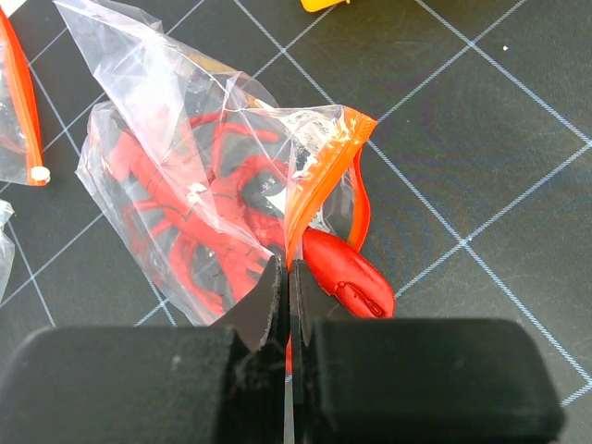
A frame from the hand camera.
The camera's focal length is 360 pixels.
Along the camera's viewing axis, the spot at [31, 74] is 39.5 centimeters out.
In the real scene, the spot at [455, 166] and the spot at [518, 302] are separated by 9.8 centimeters, point to point.
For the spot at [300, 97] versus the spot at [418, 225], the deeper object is the spot at [300, 97].
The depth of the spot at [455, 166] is 25.6 centimeters.
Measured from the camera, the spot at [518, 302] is 23.0 centimeters away.
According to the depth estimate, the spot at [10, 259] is 33.9 centimeters from the camera.
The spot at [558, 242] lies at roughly 23.0 centimeters from the camera.
